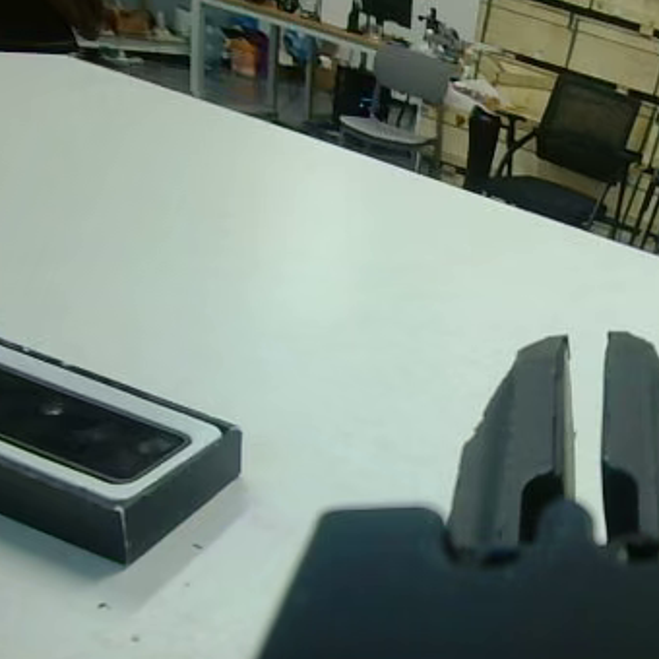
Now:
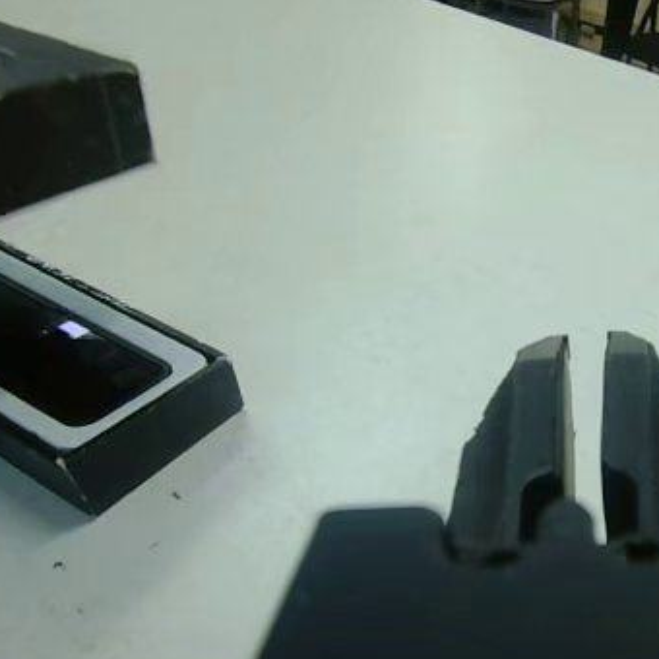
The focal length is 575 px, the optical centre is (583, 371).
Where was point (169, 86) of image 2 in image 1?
[90, 206]
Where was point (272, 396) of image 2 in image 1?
[260, 465]
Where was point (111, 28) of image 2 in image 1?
[15, 149]
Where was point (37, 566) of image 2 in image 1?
[82, 608]
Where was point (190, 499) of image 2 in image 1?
[211, 548]
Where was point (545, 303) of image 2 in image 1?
[477, 389]
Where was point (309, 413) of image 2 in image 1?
[297, 478]
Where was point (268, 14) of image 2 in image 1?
[172, 145]
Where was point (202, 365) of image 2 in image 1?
[218, 434]
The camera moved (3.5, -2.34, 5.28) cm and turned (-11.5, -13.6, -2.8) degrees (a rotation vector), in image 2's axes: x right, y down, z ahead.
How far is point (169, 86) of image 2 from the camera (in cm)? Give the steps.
Same point in image 1: (90, 206)
Lens distortion: small
Without the rotation = (90, 206) rotated by (11.5, 13.6, 2.8) degrees = (273, 89)
Parallax in x = 273 - 169 = 104 px
Pixels from centre = 273 - 583 = -310 px
Depth = (focal length · move right - pixels from centre · move ahead) / parallax = (575 · 3.5 - (-310) · 5.28) / 104 = (2012.5 - (-1636.8)) / 104 = 3649.3 / 104 = 35.1 cm
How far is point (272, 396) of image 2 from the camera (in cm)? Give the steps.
Same point in image 1: (260, 465)
Lens distortion: small
Without the rotation = (260, 465) rotated by (11.5, 13.6, 2.8) degrees = (422, 334)
Parallax in x = 422 - 272 = 150 px
Pixels from centre = 422 - 583 = -161 px
Depth = (focal length · move right - pixels from centre · move ahead) / parallax = (575 · 3.5 - (-161) · 5.28) / 150 = (2012.5 - (-850.08)) / 150 = 2862.58 / 150 = 19.1 cm
